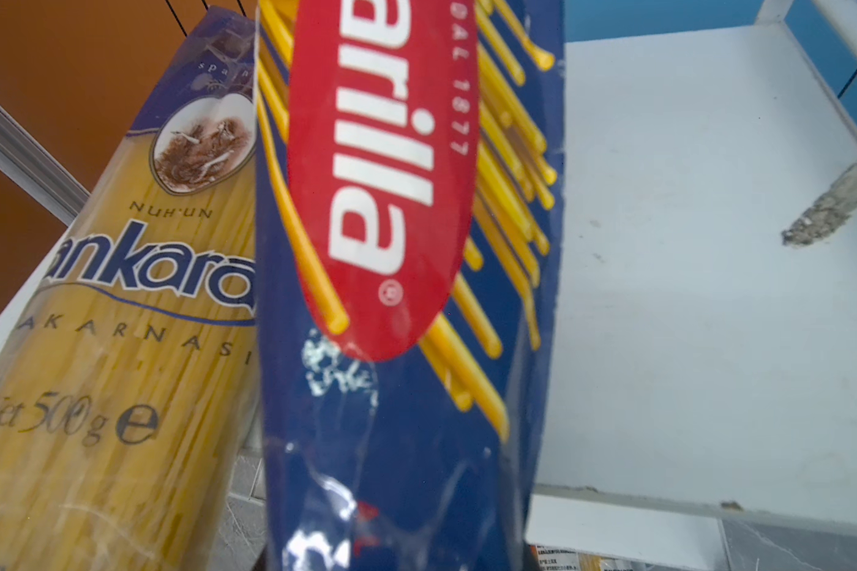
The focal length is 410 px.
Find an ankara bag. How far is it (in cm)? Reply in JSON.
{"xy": [117, 365], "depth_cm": 11.3}
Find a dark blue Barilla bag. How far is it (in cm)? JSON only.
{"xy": [389, 239], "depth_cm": 6.1}
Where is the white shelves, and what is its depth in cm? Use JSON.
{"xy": [723, 270], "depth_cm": 13.1}
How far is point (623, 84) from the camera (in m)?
0.185
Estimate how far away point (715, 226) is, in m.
0.140
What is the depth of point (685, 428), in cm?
10.8
